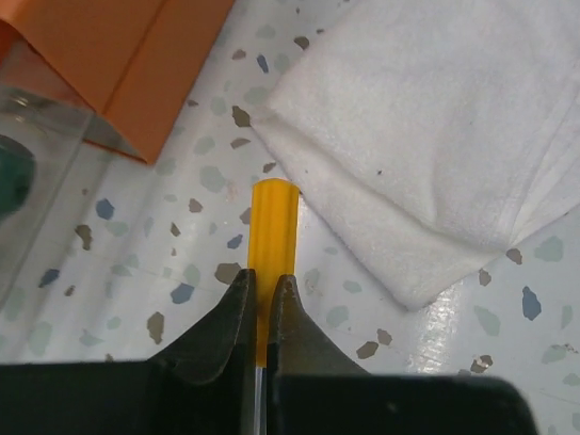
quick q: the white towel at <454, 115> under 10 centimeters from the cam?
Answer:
nope
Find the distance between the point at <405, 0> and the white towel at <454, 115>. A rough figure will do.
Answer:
10 centimeters
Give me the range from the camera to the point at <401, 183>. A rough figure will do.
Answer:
25 centimeters
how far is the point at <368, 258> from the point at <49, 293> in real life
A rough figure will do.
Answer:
21 centimeters
